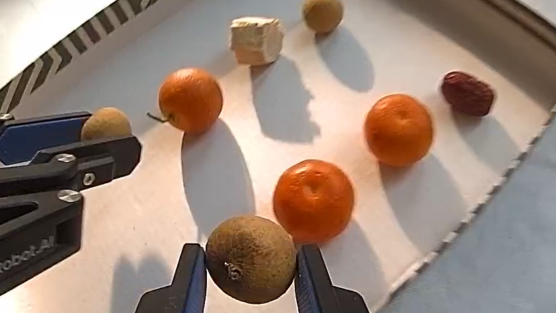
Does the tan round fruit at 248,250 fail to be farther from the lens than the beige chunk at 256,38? yes
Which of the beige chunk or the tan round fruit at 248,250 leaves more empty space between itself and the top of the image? the tan round fruit
